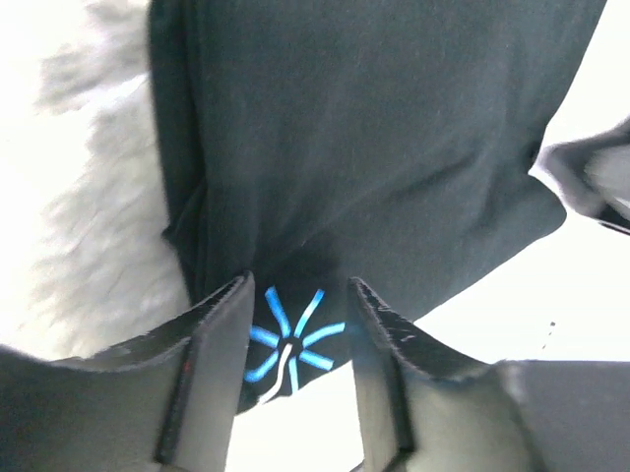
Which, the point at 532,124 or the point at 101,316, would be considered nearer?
the point at 101,316

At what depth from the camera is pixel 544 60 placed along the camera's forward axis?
234mm

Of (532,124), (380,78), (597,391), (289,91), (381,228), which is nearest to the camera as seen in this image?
(597,391)

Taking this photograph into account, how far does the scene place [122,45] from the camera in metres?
0.102

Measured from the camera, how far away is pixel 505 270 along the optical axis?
38.8cm

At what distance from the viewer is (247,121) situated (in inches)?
5.06

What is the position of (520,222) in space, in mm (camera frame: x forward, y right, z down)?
(284, 153, -12)

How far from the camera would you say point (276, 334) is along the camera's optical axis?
0.175 meters

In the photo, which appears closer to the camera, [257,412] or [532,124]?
[257,412]

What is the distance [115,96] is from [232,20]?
0.040 meters

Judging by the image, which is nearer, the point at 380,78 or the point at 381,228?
the point at 380,78

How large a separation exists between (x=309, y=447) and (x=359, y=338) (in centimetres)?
19.6

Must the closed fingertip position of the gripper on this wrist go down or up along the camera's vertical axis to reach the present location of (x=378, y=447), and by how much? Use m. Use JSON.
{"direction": "down", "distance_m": 0.025}

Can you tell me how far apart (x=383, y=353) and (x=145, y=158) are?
0.298 ft

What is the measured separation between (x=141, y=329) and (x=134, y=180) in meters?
0.057

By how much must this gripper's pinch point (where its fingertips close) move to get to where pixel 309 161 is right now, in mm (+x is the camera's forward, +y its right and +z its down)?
(3, 4, -48)

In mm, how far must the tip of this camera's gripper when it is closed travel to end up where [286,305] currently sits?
29

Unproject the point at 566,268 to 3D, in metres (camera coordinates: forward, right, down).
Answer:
(0.572, 0.380, 0.046)

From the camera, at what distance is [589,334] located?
0.649m

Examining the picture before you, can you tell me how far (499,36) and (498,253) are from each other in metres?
0.151

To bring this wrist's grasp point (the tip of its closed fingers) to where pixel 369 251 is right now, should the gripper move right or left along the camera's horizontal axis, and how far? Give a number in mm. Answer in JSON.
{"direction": "right", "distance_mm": 34}

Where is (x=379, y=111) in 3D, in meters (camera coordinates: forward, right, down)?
(0.165, 0.028, -0.055)

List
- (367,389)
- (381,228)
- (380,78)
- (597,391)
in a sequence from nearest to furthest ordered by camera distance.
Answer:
(597,391)
(367,389)
(380,78)
(381,228)

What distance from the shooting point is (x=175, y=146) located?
0.122m

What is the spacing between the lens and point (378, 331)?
90mm

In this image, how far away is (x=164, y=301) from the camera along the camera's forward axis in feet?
0.468

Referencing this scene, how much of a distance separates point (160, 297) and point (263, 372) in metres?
0.061
